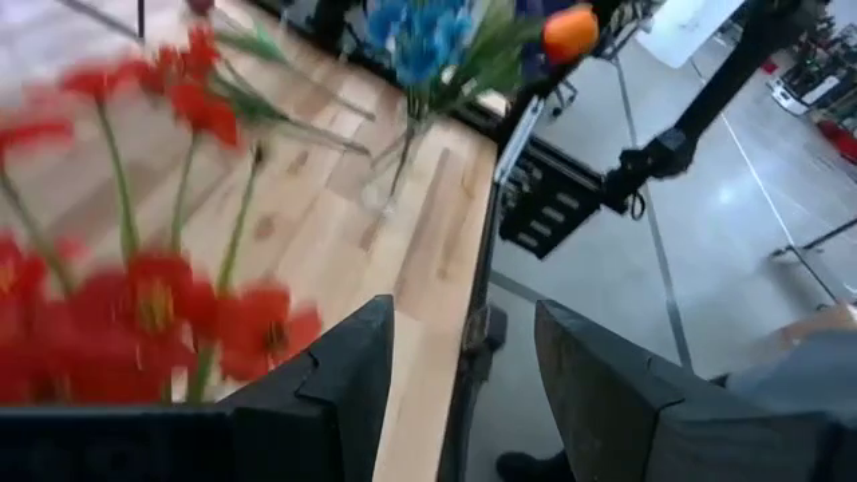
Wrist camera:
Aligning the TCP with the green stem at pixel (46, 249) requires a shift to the left.
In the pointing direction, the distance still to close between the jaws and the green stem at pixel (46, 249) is 9 in.
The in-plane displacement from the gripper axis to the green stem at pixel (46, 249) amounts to 13 in to the left and 3 in down.
